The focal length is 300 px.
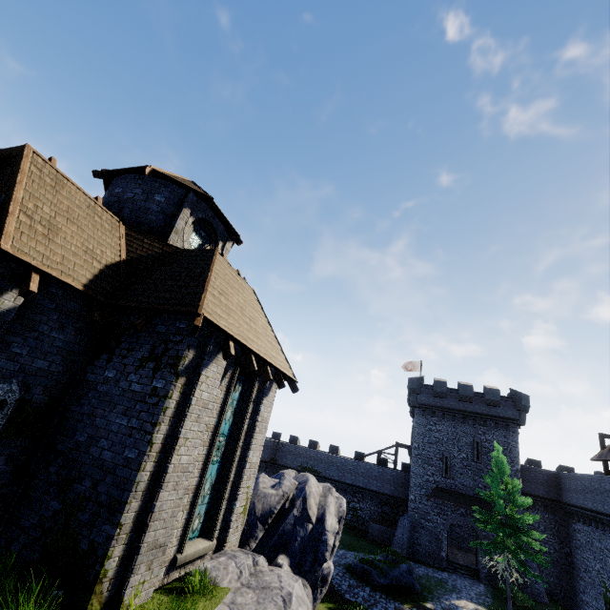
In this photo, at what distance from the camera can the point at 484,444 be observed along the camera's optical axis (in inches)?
1232

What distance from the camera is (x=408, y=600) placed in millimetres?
19109

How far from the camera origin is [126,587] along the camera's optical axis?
5.98 m

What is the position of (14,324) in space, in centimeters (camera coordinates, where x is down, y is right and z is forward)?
(42, -630, 662)

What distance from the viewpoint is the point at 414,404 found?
3447 centimetres

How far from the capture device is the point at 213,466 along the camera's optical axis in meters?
9.05

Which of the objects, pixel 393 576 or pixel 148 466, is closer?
pixel 148 466

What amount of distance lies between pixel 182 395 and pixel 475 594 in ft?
97.5

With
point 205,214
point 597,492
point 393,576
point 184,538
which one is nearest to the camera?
point 184,538

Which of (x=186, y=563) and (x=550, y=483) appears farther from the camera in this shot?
(x=550, y=483)

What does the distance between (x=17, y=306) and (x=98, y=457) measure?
3693mm

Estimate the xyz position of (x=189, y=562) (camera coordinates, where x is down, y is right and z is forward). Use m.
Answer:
(6.78, -3.05, 8.02)

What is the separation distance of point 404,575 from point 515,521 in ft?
28.4

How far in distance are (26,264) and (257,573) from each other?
999cm

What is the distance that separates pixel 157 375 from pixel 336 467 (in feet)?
117

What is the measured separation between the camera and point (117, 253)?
30.9ft

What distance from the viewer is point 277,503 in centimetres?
1156

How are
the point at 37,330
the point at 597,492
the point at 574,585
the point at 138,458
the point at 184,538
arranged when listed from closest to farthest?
the point at 138,458 → the point at 37,330 → the point at 184,538 → the point at 597,492 → the point at 574,585

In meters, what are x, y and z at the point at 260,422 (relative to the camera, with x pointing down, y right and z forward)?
(4.18, -1.57, 10.83)

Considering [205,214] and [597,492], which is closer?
[205,214]

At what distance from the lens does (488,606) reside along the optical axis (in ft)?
70.0

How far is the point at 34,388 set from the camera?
7059 millimetres

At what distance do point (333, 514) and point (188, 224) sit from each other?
43.2 ft
